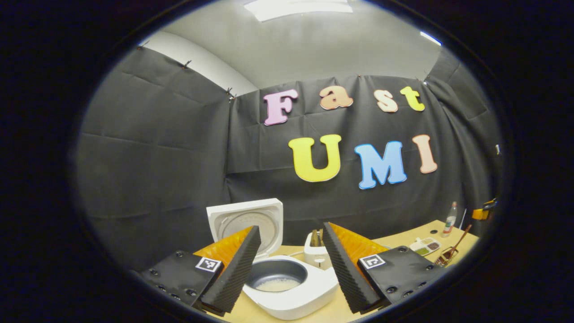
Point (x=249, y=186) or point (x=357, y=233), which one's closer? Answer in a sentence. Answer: Of point (x=357, y=233) and point (x=249, y=186), the one in front from the camera's view is point (x=357, y=233).
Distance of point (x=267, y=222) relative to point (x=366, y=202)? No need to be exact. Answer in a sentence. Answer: The real-world distance between point (x=366, y=202) and point (x=267, y=222) is approximately 70cm.
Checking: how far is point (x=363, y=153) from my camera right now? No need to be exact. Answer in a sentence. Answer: Seen from the camera, point (x=363, y=153) lies at a depth of 86cm.
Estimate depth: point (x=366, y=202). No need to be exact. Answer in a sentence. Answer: Point (x=366, y=202) is at a depth of 82cm.
